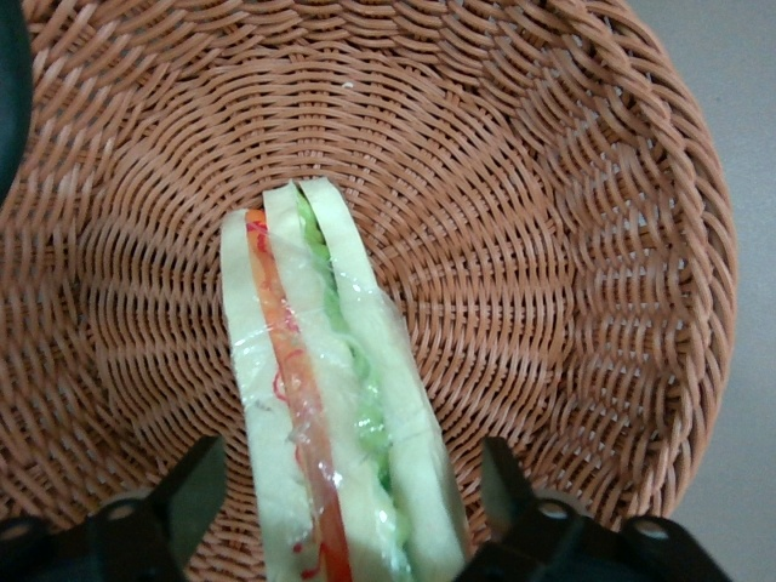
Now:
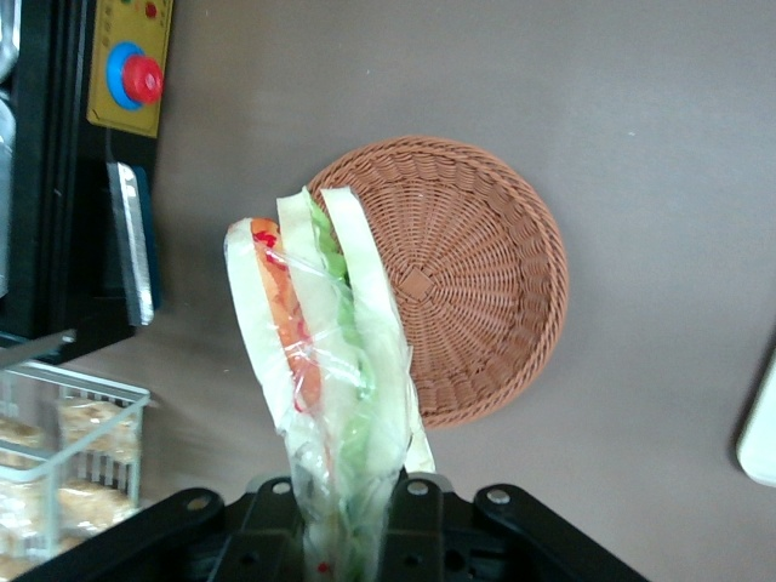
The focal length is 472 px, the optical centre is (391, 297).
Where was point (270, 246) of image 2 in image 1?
moved
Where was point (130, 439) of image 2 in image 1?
out of view
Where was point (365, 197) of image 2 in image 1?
[209, 78]
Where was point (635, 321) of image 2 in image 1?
out of view
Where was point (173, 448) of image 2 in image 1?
out of view
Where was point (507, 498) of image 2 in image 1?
on the gripper
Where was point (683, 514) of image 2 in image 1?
out of view
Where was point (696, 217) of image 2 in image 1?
out of view
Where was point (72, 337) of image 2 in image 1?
out of view
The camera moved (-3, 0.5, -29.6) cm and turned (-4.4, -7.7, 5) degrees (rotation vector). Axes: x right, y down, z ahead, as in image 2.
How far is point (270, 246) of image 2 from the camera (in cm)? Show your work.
Same point in image 1: it moved, so can't triangulate
Depth: about 14.5 cm
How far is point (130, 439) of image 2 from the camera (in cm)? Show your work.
Same point in image 1: out of view, so can't triangulate
Depth: about 58.8 cm
